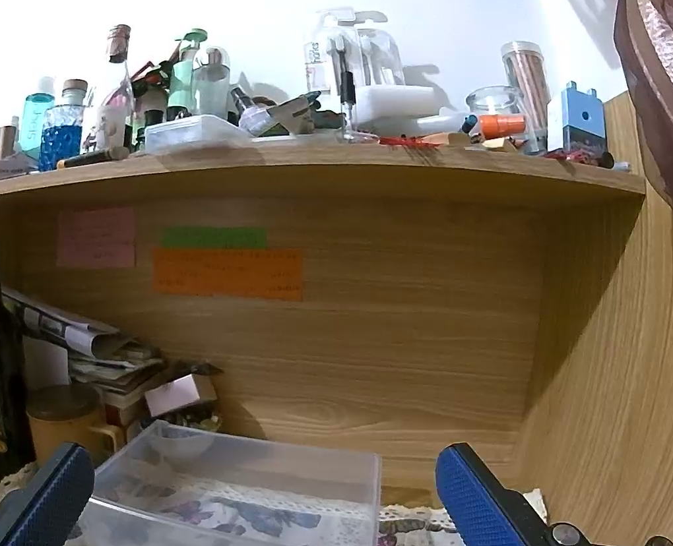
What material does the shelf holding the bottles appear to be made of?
Light brown wood or wood-effect board
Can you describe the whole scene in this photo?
A wooden shelf unit holds bottles, jars and assorted small items along its upper shelf, with colored paper notes stuck to the back panel below. Underneath, a clear plastic container sits in front of a stack of papers and a brown mug. Two blue gripper fingers reach in from the bottom edge.
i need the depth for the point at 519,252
0.482 meters
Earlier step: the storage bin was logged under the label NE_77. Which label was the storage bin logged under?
NE_77
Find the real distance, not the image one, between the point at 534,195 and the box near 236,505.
0.441 meters
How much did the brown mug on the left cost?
The photo can't tell us what the mug cost.
